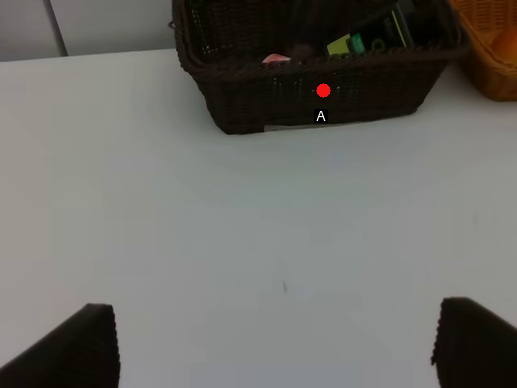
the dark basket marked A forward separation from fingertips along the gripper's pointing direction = 40.7 cm.
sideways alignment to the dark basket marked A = Right 6.1 cm.
